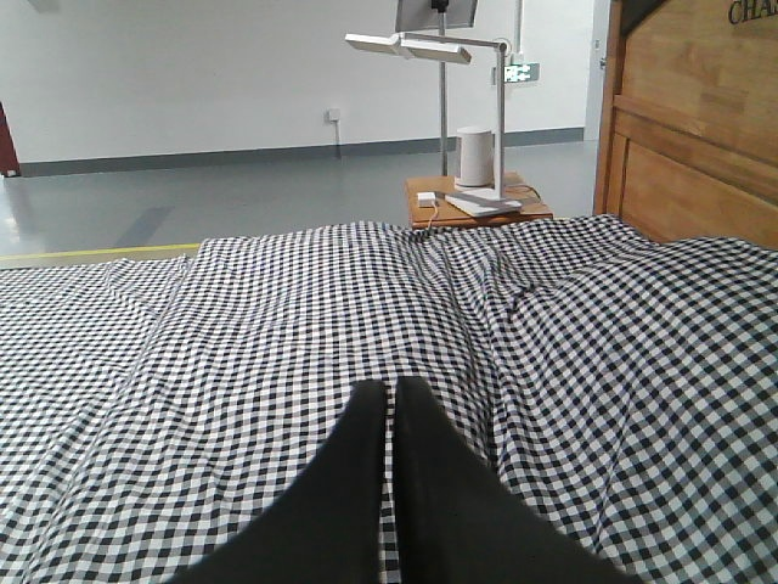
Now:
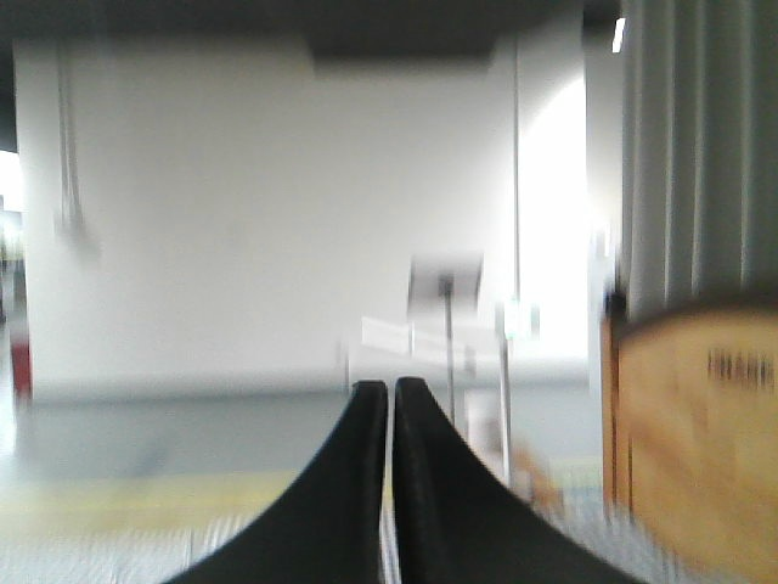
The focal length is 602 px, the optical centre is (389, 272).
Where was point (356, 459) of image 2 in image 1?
on the gripper
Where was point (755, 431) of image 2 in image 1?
[773, 69]
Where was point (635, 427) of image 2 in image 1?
[637, 114]
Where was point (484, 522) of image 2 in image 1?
on the gripper
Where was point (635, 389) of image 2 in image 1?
[641, 71]
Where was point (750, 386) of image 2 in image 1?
[774, 20]
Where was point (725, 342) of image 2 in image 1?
out of view
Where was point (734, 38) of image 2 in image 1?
out of view
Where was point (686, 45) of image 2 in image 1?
out of view
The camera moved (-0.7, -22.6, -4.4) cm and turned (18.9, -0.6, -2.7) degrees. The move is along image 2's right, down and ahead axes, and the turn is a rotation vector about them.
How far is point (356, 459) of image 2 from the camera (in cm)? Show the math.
Match in image 1: it moves with the camera, so can't triangulate
Depth by eye ≈ 8.8 cm
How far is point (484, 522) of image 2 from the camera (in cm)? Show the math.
Match in image 1: it moves with the camera, so can't triangulate
Depth by eye ≈ 7.2 cm
